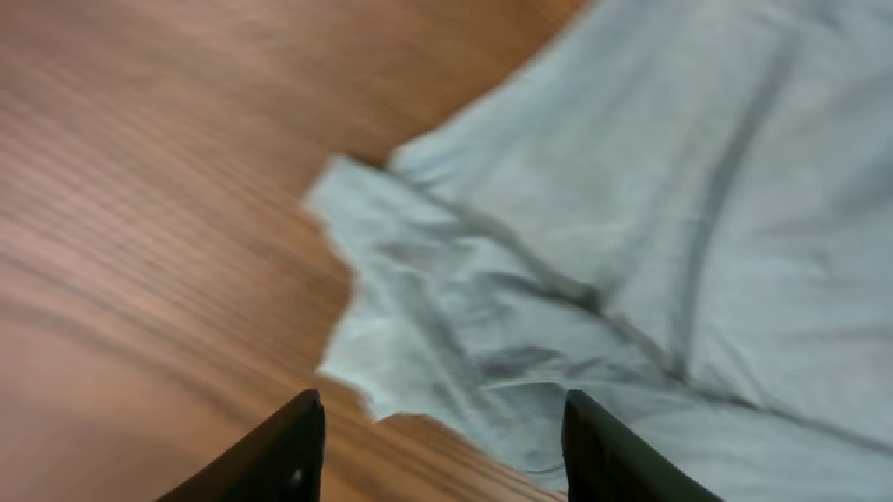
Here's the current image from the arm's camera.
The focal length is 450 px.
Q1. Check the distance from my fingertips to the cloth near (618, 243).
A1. Distance from the fingertips to the cloth: 15.8 cm.

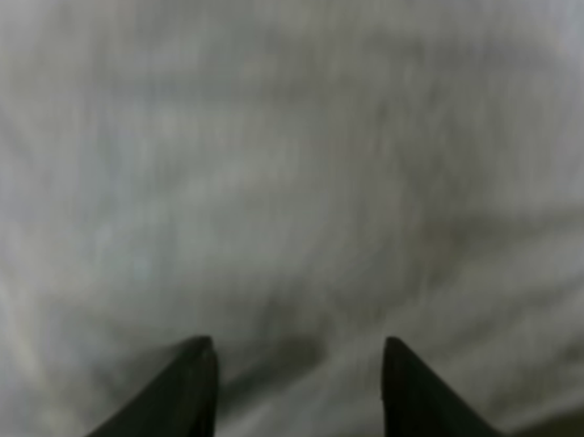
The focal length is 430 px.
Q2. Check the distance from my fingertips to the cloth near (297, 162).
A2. Distance from the fingertips to the cloth: 4.4 cm.

